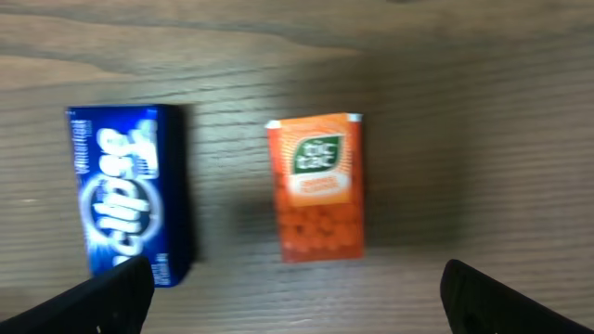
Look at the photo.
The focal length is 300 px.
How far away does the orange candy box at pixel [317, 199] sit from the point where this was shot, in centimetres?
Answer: 12.8
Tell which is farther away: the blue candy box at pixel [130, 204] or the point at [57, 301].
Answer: blue candy box at pixel [130, 204]
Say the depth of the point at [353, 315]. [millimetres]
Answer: 153
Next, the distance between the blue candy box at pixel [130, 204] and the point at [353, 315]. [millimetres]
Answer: 119
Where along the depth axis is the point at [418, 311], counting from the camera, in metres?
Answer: 0.153
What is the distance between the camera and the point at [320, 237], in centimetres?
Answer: 13.2
